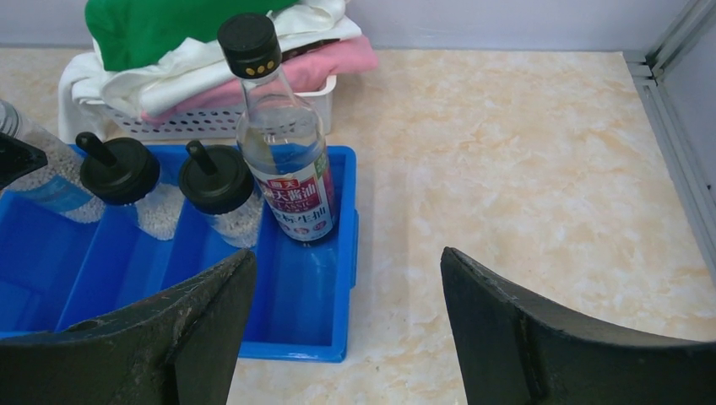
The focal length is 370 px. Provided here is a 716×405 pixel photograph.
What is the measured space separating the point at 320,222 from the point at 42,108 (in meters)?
0.485

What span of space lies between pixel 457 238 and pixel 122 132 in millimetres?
463

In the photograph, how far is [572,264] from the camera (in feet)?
1.266

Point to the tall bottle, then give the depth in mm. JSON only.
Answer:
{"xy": [284, 153], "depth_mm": 257}

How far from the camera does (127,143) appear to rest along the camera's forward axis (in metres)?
0.341

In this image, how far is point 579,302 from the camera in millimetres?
367

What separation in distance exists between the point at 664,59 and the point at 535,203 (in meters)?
0.346

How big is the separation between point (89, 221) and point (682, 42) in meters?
0.799

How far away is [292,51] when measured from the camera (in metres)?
0.396

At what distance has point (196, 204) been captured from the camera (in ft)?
1.040

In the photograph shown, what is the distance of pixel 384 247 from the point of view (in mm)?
405

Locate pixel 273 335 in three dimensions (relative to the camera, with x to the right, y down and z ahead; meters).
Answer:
(-0.085, 0.130, 0.363)

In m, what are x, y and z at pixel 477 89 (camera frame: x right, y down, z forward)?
(0.166, -0.161, 0.507)

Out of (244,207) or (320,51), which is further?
(320,51)

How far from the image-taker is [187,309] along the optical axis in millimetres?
88

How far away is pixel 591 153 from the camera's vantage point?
44.9 centimetres

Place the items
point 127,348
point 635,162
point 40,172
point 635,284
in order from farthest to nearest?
point 635,162 → point 635,284 → point 40,172 → point 127,348

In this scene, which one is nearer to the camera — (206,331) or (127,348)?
(127,348)
